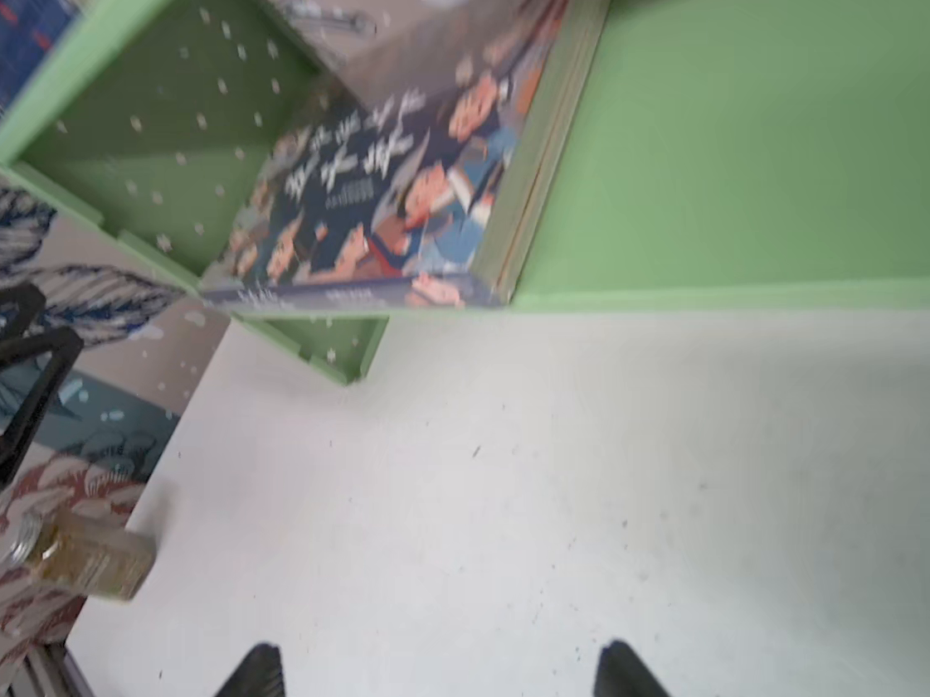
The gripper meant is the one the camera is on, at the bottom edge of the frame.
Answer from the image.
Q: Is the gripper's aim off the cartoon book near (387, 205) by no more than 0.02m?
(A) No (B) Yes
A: (A)
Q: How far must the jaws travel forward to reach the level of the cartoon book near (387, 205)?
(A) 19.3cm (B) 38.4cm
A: (A)
